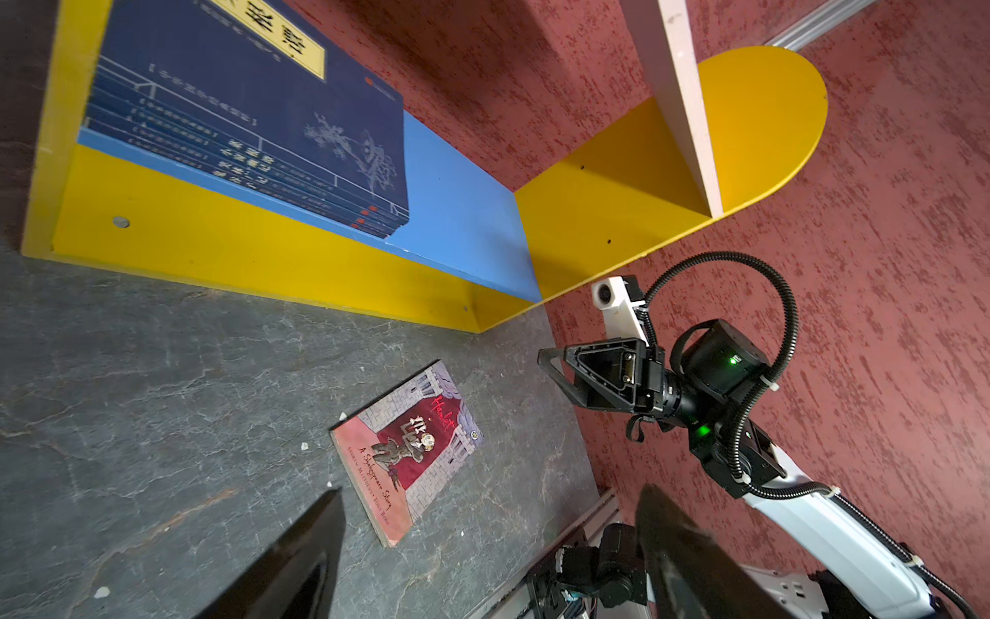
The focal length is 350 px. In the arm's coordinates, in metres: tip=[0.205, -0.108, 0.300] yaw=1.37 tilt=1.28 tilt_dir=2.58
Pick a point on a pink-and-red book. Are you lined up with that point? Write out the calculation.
Pink-and-red book: pixel (410, 450)
Where the gripper would land if lowered vertically: (167, 561)
Gap right in the image ≈ 0.196 m
Gap up in the image ≈ 0.112 m
Image right, in the arm's axes = (cos(yaw), sin(yaw)) = (cos(1.37), sin(1.37)) = (0.199, 0.980)
Image up, in the arm's axes = (-sin(yaw), cos(yaw)) = (-0.980, 0.199)
Move = gap right · image right + gap up · image up = 0.196 · (0.199, 0.980) + 0.112 · (-0.980, 0.199) = (-0.071, 0.214) m
Goal = tip + move = (0.205, -0.108) + (-0.071, 0.214) = (0.134, 0.106) m
Length of the move = √((-0.071)² + 0.214²) = 0.225 m
Lined up (within 0.02 m)? 0.225 ≥ 0.02, so no
